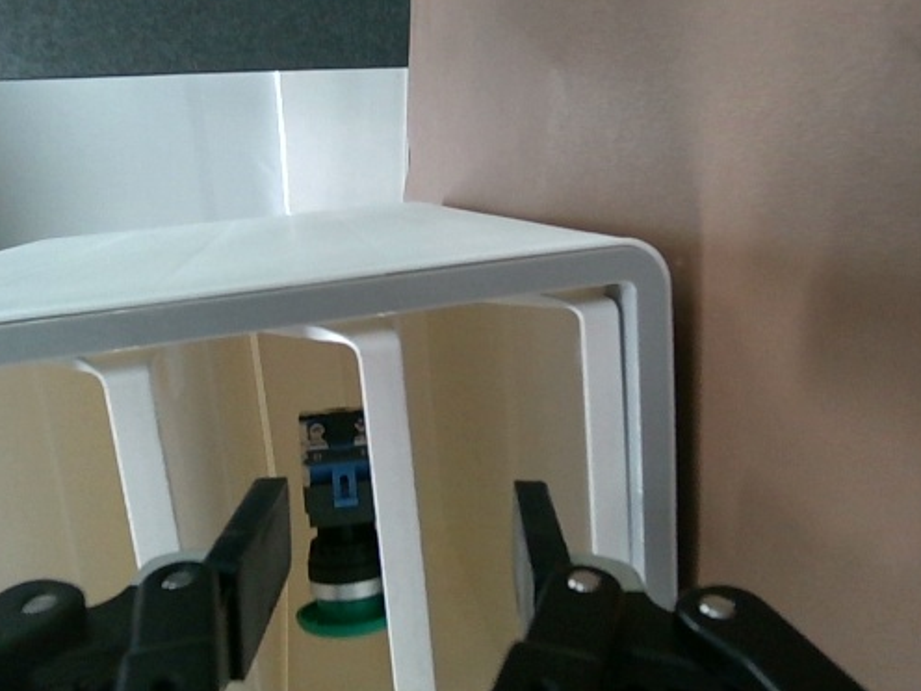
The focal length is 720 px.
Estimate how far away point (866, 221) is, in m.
0.147
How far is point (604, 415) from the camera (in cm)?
22.1
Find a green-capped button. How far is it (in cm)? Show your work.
Pixel: (338, 534)
Opposite edges: (341, 409), (341, 638)
Apparent size = 638 − 409 = 229 px
True size ≈ 7.8 cm
Distance = focal length × true size / apparent size = 720 × 7.8 / 229 = 24.5 cm
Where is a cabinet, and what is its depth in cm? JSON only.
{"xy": [214, 283], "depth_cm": 20.0}
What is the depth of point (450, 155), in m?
0.503
